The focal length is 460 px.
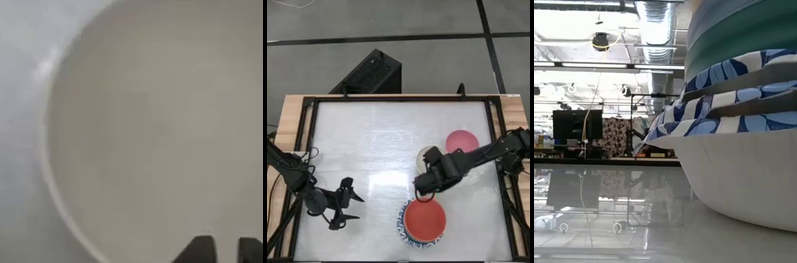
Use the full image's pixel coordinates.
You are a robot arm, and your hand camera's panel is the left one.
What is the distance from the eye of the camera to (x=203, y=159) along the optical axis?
284 mm

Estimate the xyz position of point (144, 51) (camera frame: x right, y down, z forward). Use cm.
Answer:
(0.8, -4.5, 27.4)

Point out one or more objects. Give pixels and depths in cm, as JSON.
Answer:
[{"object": "cream bowl", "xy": [201, 119], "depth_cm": 28.9}]

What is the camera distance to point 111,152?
0.28 m

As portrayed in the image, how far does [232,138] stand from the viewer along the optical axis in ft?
0.92

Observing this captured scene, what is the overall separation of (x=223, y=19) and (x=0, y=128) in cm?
14.9

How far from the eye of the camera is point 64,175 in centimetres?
23.4

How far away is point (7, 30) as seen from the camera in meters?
0.31

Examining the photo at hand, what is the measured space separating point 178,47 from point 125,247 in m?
0.12

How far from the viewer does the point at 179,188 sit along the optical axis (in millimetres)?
279

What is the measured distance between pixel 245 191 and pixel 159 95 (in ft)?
0.25

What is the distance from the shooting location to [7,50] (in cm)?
30.8

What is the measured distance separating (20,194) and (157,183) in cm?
8.3

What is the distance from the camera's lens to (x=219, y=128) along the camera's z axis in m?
0.28

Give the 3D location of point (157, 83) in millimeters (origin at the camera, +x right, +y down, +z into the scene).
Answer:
(16, -29, 284)
